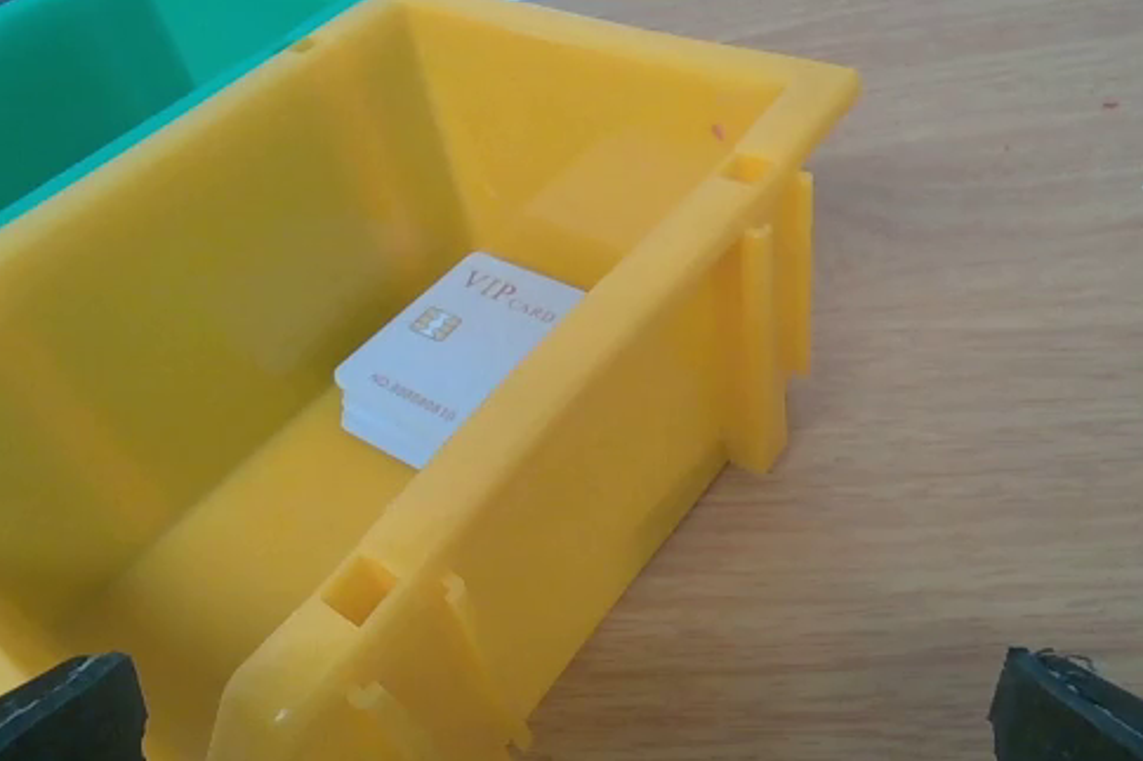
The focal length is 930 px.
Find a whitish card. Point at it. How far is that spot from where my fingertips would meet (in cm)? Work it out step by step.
Where the fingertips would meet: pixel (565, 710), depth ≈ 9.5 cm
Whitish card: pixel (453, 356), depth ≈ 22.3 cm
Forward = object depth - fingertip depth = 22.3 - 9.5 = 12.8 cm
Right of the fingertips ≈ -2.6 cm
Down from the fingertips ≈ -4.0 cm
Distance = √(forward² + right² + down²) = √(12.8² + (-2.6)² + (-4.0)²) = 13.7 cm
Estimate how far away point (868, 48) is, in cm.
32.5
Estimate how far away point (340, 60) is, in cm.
20.8
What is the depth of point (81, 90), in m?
0.280
